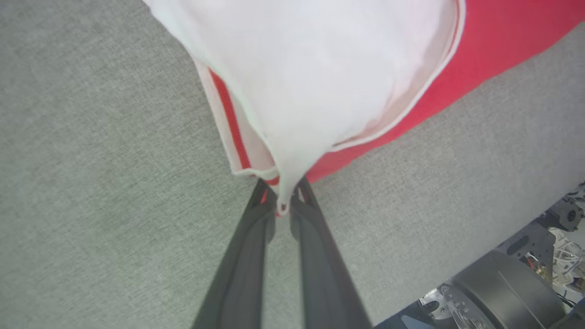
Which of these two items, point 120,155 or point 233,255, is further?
point 120,155

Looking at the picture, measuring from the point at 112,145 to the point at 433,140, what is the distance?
190 mm

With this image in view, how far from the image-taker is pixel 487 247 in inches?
6.86

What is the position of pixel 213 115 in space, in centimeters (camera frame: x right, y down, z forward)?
(-4.3, -2.2, 12.1)

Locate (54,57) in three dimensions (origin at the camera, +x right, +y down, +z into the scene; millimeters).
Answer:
(-129, -54, 112)

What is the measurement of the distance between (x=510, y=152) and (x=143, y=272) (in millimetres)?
257

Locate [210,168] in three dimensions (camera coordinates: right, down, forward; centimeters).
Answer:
(-4.8, 0.7, 12.7)

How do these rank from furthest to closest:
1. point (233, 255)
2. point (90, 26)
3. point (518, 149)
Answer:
point (518, 149)
point (90, 26)
point (233, 255)

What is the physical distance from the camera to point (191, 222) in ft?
0.43

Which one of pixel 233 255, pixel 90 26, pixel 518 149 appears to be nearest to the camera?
pixel 233 255

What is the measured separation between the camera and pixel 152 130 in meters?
0.12

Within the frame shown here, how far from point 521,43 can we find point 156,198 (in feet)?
0.78

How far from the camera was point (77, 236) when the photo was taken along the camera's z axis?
125mm

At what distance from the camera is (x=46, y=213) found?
0.398 ft

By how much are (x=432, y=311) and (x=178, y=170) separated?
563 mm

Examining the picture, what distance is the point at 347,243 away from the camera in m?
0.15

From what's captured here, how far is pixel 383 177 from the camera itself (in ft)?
0.47

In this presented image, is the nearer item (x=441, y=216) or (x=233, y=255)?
(x=233, y=255)

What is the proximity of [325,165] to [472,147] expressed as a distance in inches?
4.10

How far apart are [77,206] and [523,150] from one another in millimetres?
294

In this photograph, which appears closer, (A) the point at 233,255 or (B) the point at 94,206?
(A) the point at 233,255

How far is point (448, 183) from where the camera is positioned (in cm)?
15.1

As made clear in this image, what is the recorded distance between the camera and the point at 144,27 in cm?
11.5
